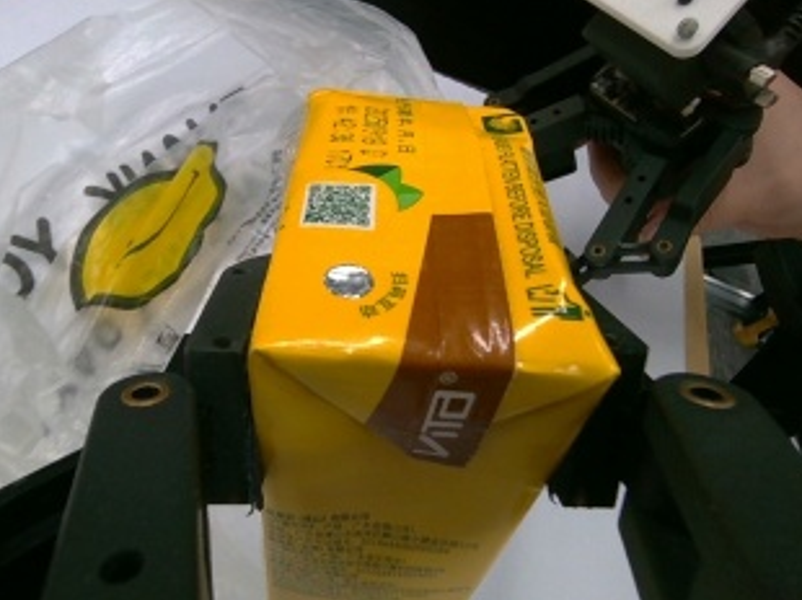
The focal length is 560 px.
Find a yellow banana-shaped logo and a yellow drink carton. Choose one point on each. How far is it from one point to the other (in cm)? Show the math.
Yellow banana-shaped logo: at (146, 226), depth ≈ 27.5 cm
Yellow drink carton: at (417, 358), depth ≈ 6.6 cm
Offset in the image plane ≈ 10.7 cm
Depth offset = 27.5 - 6.6 = 20.9 cm
Total distance = √(offset in the image plane² + depth offset²) = √(10.7² + 20.9²) = 23.5 cm
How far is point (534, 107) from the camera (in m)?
0.255
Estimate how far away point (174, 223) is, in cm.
28.2
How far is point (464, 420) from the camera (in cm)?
7.1
